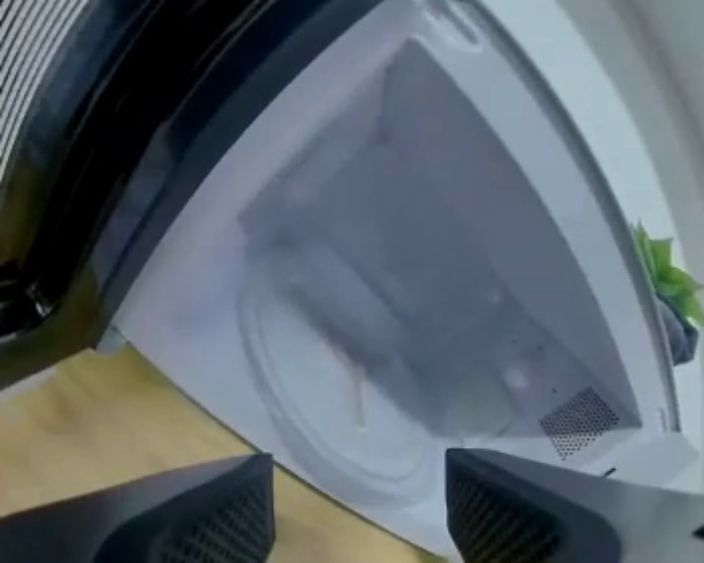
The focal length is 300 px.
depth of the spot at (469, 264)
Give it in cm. Approximately 38.3 cm.
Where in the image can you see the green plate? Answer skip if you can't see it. skip
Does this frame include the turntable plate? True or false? True.
